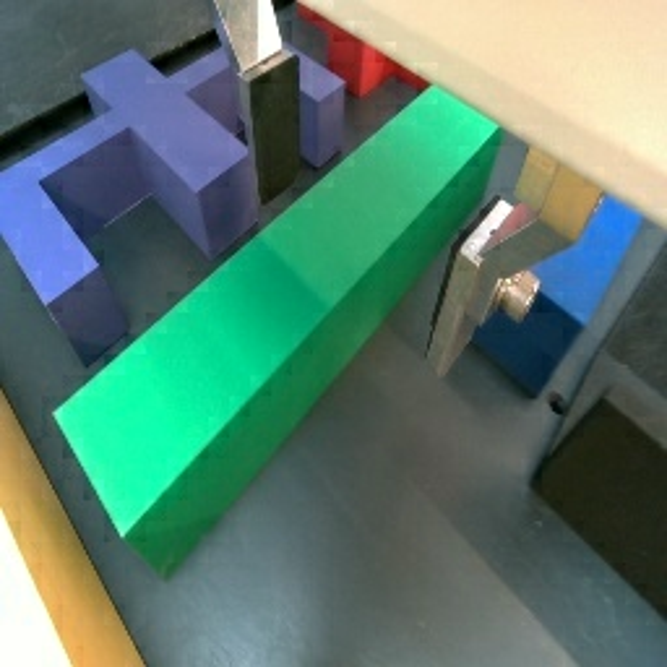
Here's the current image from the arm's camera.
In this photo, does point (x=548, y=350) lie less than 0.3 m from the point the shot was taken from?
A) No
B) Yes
B

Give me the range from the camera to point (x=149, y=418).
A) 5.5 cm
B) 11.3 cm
B

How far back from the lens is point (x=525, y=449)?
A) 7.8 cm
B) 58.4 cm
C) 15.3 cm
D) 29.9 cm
C

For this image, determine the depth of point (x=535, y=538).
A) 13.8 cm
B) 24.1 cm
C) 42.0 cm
A

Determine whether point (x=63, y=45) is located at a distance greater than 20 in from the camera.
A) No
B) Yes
A

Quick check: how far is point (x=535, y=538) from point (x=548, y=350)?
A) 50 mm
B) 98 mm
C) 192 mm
A

